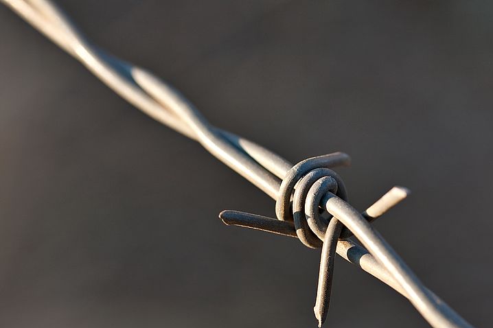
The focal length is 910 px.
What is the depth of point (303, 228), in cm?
11.8
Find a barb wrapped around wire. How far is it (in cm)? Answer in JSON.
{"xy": [313, 216], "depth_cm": 11.6}
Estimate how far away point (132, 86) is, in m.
0.14
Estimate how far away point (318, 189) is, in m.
0.12
